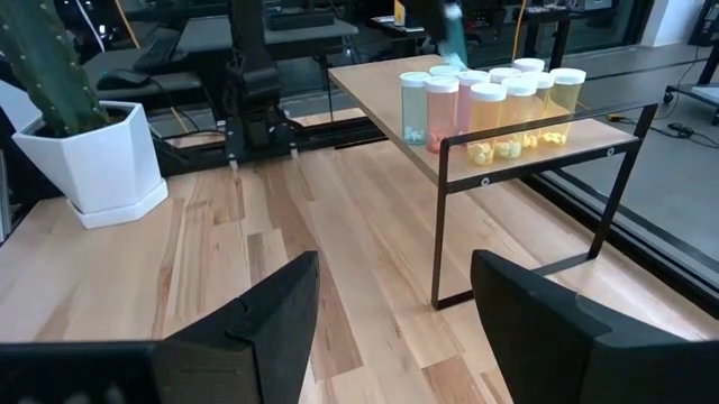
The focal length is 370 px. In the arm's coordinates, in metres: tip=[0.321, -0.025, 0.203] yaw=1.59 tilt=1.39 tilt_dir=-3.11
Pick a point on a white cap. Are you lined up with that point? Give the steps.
White cap: pixel (567, 76)
Where the gripper would land if it went straight down: below the image
Gap right in the image ≈ 0.151 m
Gap up in the image ≈ 0.216 m
Image right, in the arm's axes = (cos(yaw), sin(yaw)) = (cos(1.59), sin(1.59)) = (-0.019, 1.000)
Image up, in the arm's axes = (-sin(yaw), cos(yaw)) = (-1.000, -0.019)
Move = gap right * image right + gap up * image up = 0.151 * (-0.019, 1.000) + 0.216 * (-1.000, -0.019) = (-0.219, 0.147) m
Goal = tip + move = (0.321, -0.025) + (-0.219, 0.147) = (0.102, 0.122) m
Distance to move = sqrt((-0.219)^2 + 0.147^2) = 0.264 m
Lined up (within 0.02 m)? 0.264 >= 0.02, so no
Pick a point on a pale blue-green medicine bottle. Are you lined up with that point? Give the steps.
Pale blue-green medicine bottle: pixel (412, 79)
Where the gripper would land if it went straight down: below the image
Gap right in the image ≈ 0.029 m
Gap up in the image ≈ 0.235 m
Image right, in the arm's axes = (cos(yaw), sin(yaw)) = (cos(1.59), sin(1.59)) = (-0.019, 1.000)
Image up, in the arm's axes = (-sin(yaw), cos(yaw)) = (-1.000, -0.019)
Move = gap right * image right + gap up * image up = 0.029 * (-0.019, 1.000) + 0.235 * (-1.000, -0.019) = (-0.236, 0.025) m
Goal = tip + move = (0.321, -0.025) + (-0.236, 0.025) = (0.085, 0.000) m
Distance to move = sqrt((-0.236)^2 + 0.025^2) = 0.237 m
Lined up (within 0.02 m)? 0.237 >= 0.02, so no
